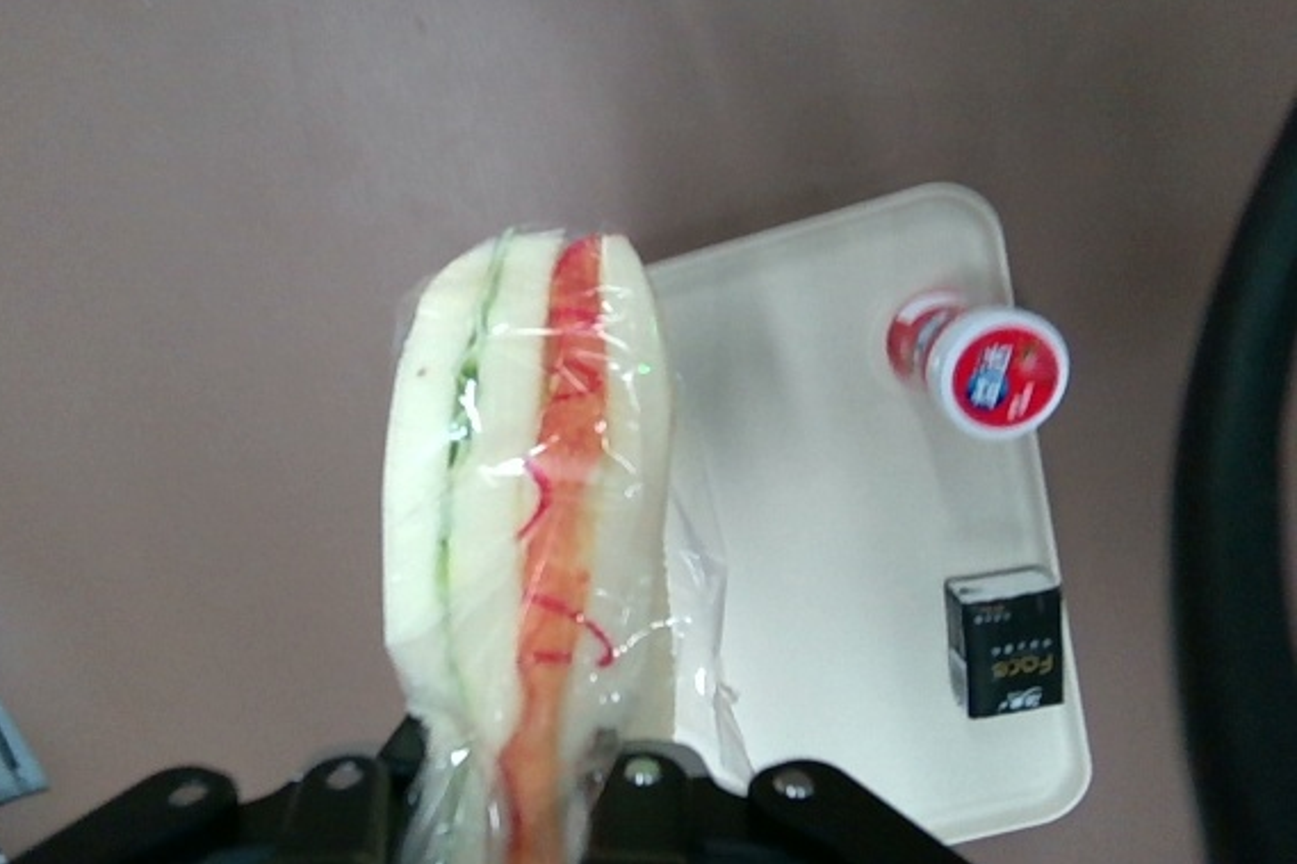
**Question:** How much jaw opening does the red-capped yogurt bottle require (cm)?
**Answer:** 5.4 cm.

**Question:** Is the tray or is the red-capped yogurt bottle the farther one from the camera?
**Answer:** The tray.

